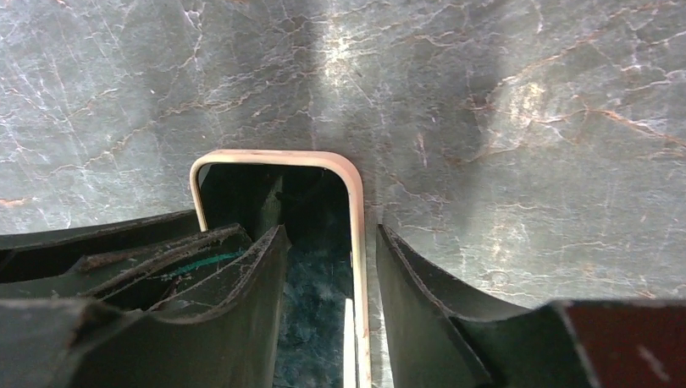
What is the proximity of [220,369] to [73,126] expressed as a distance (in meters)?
0.172

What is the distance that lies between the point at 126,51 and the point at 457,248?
0.525 feet

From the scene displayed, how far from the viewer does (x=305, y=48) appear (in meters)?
0.130

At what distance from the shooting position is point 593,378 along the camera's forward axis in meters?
0.031

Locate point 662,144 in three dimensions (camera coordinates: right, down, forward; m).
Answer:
(0.098, -0.015, 0.112)

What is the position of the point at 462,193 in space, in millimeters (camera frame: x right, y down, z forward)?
(44, 0, 136)

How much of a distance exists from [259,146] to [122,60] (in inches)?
2.78

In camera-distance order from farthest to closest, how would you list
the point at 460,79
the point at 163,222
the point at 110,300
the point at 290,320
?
the point at 290,320 → the point at 163,222 → the point at 460,79 → the point at 110,300

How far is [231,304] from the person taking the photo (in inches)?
2.91

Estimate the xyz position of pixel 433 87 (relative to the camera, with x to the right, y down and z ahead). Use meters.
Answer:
(0.030, -0.036, 0.124)

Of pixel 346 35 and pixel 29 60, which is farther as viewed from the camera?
pixel 29 60

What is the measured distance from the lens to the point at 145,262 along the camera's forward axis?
11.3 cm

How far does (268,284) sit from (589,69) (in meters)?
0.115

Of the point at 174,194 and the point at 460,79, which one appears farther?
the point at 174,194

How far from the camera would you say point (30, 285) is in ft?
0.299

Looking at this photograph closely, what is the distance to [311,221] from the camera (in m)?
0.151

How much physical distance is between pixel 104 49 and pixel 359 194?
0.126m

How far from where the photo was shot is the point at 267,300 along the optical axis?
0.342 ft

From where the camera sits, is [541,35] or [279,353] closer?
[541,35]

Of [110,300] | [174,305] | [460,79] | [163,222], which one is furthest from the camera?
[163,222]

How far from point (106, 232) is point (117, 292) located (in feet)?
0.125

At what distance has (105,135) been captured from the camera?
0.569 feet

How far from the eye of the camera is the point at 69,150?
0.185 metres
